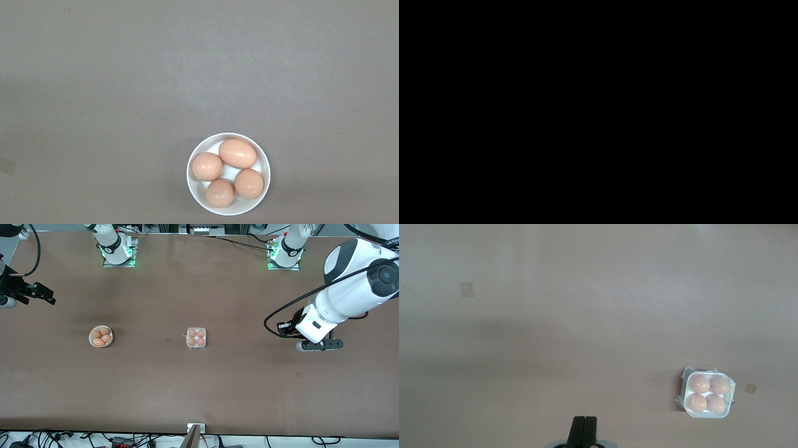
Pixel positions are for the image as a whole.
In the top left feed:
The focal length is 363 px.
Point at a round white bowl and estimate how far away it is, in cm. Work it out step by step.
Pixel: (190, 179)
Opposite edges: (186, 174), (271, 174)
Size in pixels = 271 - 186 = 85 px
Actual size: about 12.3 cm
Distance from the camera = focal length * actual size / size in pixels = 363 * 12.3 / 85 = 52.5 cm
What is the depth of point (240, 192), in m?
0.518
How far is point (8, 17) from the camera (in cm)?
53.2
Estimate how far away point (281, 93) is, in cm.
54.5
